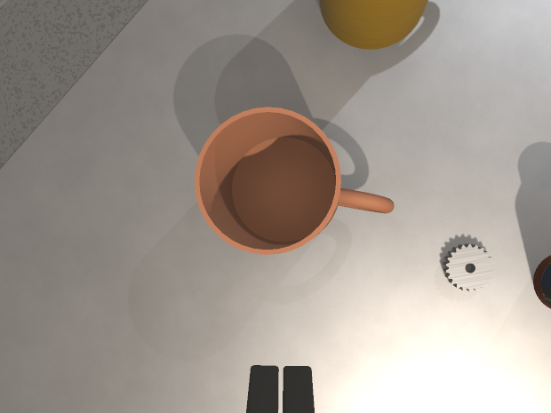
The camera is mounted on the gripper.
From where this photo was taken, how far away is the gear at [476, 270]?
approx. 15.0 inches

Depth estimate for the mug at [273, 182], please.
approx. 16.1 inches

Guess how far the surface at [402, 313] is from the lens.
approx. 15.7 inches

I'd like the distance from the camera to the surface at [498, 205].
approx. 15.4 inches

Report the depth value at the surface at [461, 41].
approx. 15.6 inches

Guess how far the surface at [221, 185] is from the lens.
approx. 14.8 inches

